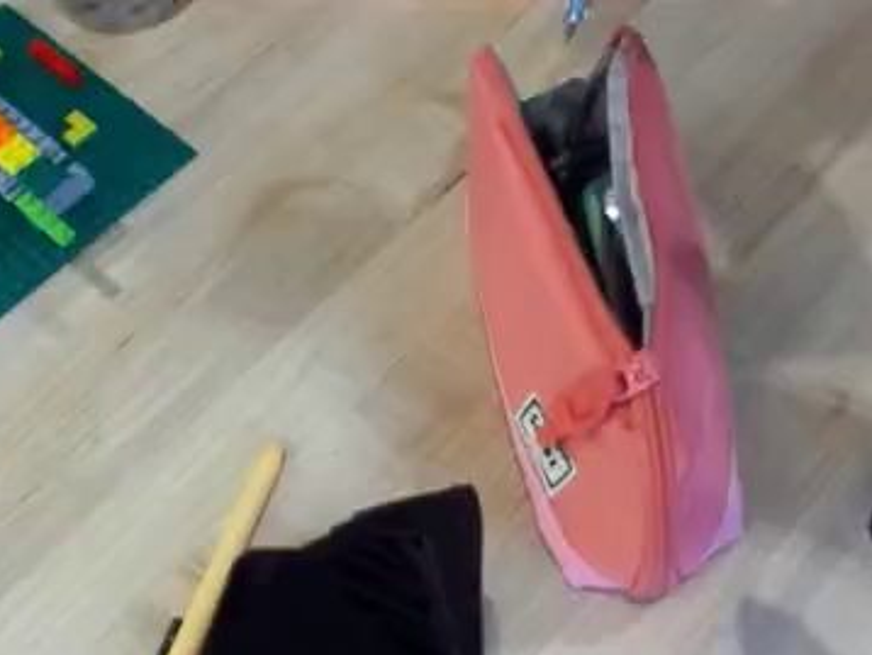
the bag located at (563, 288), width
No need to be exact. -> approximately 3 in
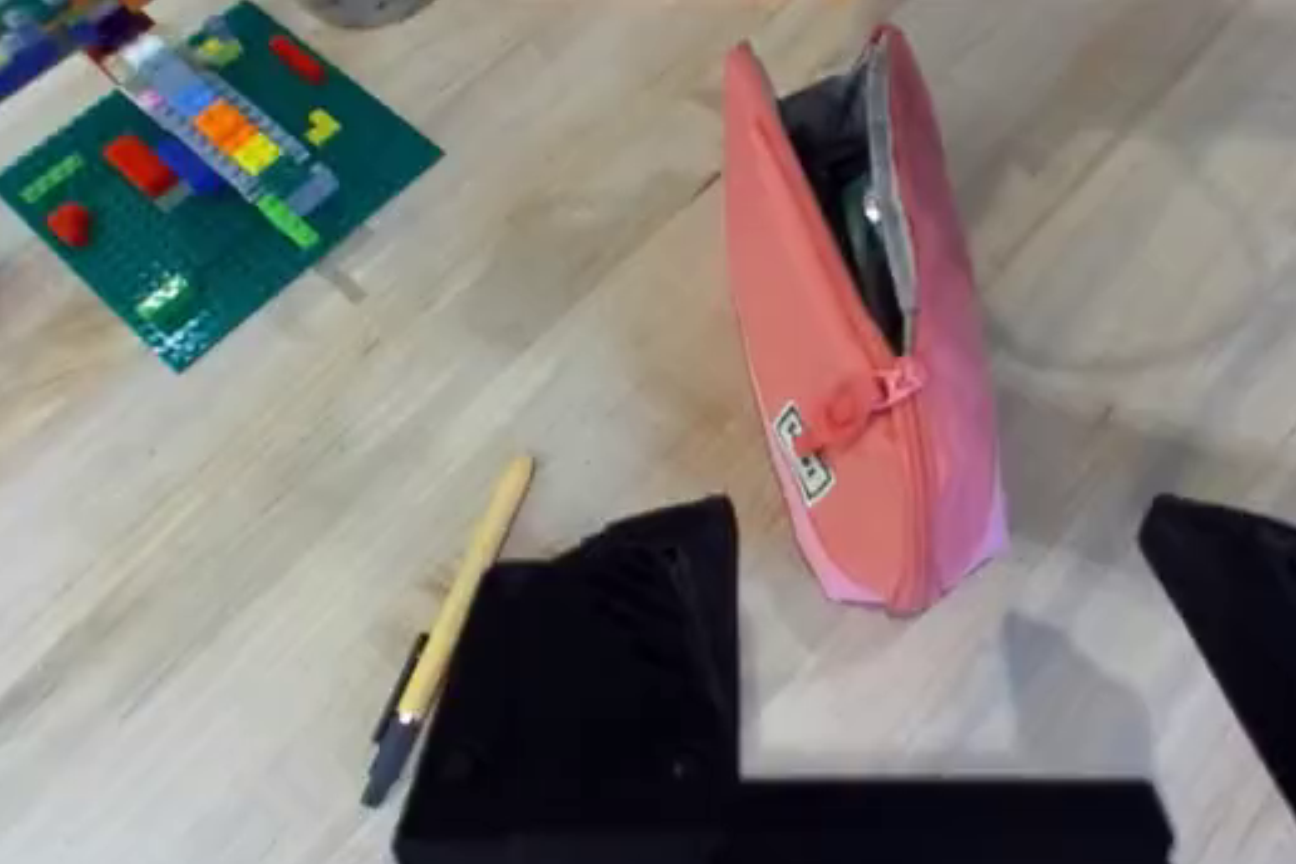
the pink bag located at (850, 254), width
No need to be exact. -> approximately 3 in
